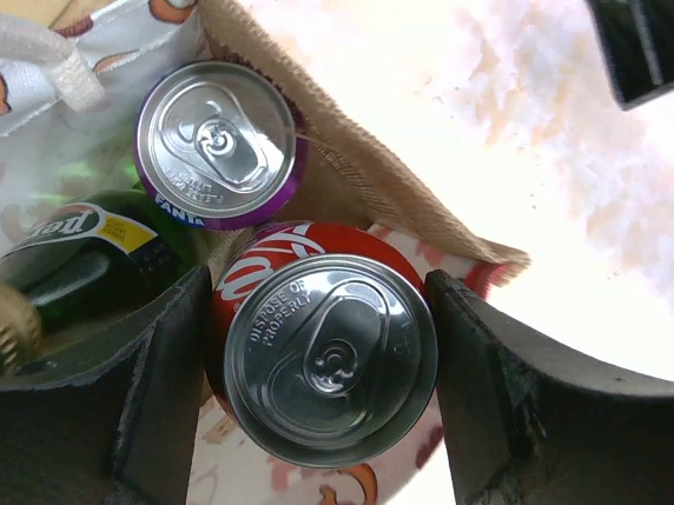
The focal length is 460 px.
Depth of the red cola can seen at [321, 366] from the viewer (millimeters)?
111 millimeters
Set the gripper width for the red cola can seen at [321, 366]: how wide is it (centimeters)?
5.9 centimeters
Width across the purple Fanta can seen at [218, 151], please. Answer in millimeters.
57 millimeters
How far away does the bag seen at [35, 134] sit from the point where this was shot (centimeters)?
14.8 centimeters
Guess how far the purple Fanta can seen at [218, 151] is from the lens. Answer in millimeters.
159 millimeters
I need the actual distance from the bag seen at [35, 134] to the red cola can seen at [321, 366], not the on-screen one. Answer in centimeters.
11.8 centimeters
